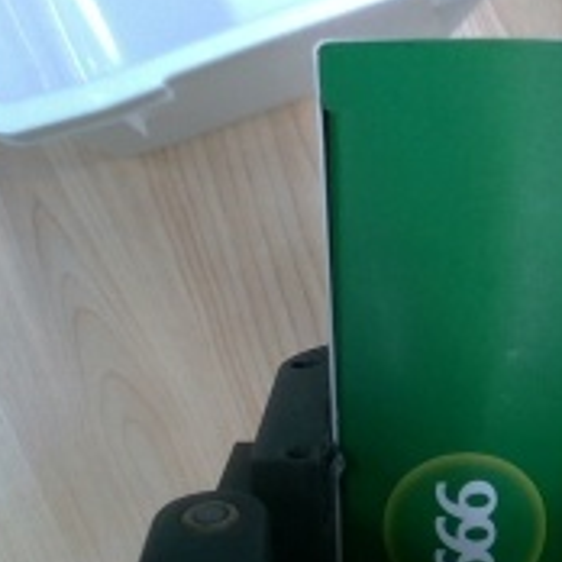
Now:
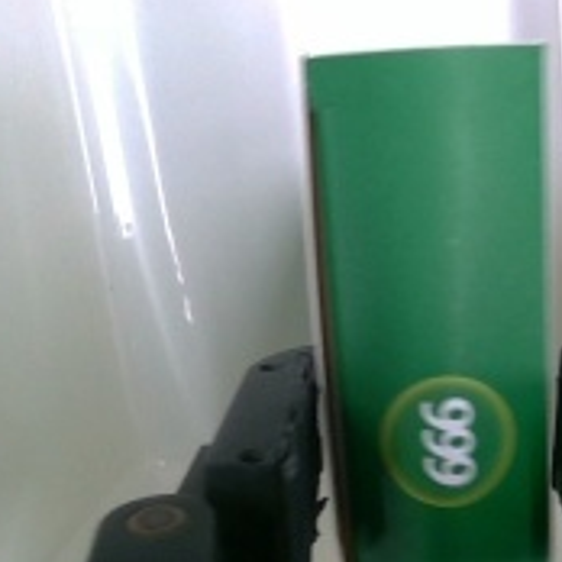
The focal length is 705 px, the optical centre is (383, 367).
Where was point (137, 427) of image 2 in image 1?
[105, 138]
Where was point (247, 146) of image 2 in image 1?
out of view
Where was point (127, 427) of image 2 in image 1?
[97, 140]
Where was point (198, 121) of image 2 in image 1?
out of view
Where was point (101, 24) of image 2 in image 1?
out of view
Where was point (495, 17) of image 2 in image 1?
out of view
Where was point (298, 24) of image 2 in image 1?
out of view
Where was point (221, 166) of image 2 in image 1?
out of view
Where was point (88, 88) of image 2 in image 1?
out of view
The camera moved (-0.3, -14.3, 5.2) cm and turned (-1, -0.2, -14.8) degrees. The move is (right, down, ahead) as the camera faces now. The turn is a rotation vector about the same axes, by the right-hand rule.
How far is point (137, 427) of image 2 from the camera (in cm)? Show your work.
Match in image 1: (105, 138)
Lens distortion: small
With the camera's turn undone = (105, 138) rotated by (1, 0.2, 14.8) degrees = (176, 61)
Parallax in y = 61 - 427 = -366 px
Pixels from centre = 61 - 367 = -306 px
Depth = (focal length × move down - pixels from centre × move ahead) / parallax = (705 × (-14.3) - (-306) × 5.2) / (-366) = (-10081.5 - (-1591.2)) / (-366) = -8490.3 / (-366) = 23.2 cm
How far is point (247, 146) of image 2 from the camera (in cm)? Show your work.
Match in image 1: out of view, so can't triangulate
Estimated depth ≈ 21.5 cm
